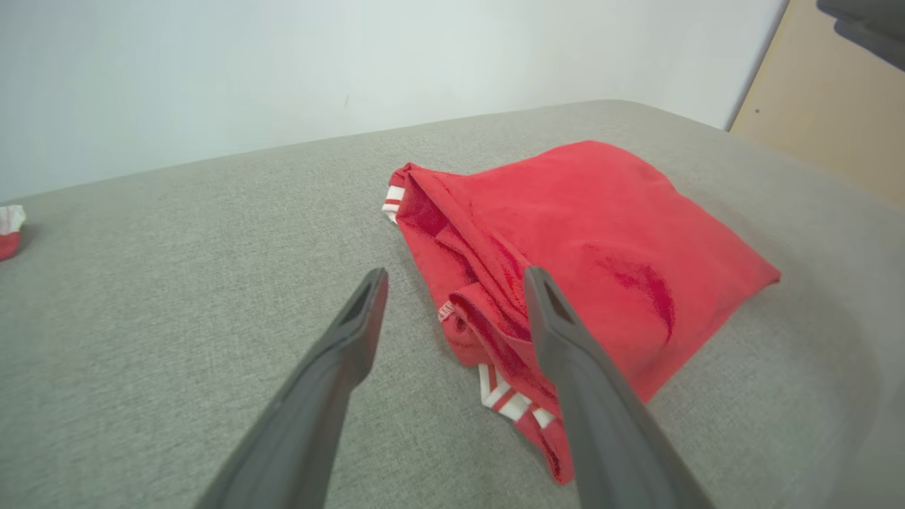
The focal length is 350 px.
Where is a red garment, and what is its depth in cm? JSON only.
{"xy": [573, 211], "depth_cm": 20.4}
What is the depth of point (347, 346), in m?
0.078
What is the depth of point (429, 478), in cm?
13.5
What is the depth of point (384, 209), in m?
0.242
